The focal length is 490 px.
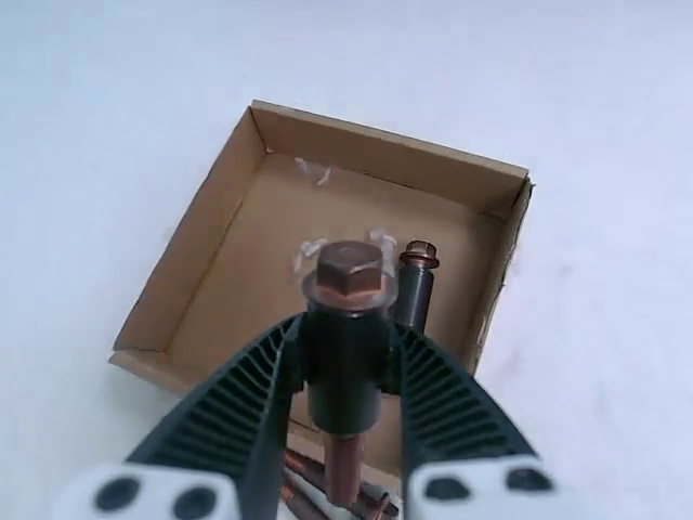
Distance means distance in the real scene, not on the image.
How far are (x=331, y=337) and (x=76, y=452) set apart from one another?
0.214 m

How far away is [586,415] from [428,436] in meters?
0.176

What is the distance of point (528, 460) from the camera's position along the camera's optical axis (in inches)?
3.13

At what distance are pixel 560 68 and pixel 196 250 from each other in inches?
9.97

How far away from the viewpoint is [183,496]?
0.073 meters

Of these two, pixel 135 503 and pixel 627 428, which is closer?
pixel 135 503

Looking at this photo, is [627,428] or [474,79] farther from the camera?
[474,79]

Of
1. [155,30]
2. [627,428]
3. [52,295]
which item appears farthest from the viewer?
[155,30]

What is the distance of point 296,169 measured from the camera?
0.976 ft

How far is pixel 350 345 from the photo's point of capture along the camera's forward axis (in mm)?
113

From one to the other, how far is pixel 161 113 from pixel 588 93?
284 millimetres

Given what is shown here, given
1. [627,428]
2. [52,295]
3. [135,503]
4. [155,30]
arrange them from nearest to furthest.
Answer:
[135,503]
[627,428]
[52,295]
[155,30]

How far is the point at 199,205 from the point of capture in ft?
0.828

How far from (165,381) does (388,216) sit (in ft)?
0.470

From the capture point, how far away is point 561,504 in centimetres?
7.2

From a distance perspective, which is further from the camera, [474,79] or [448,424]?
[474,79]

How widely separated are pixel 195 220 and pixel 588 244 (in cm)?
20.9

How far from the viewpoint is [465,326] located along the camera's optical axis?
9.76 inches

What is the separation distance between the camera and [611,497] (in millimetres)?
214

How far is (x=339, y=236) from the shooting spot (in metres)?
0.277

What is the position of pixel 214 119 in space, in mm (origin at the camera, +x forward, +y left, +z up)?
(335, 98, 96)

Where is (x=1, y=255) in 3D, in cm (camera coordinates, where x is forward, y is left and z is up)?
(31.0, 22.7, 0.3)

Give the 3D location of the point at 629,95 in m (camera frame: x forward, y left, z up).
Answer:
(0.301, -0.167, 0.101)
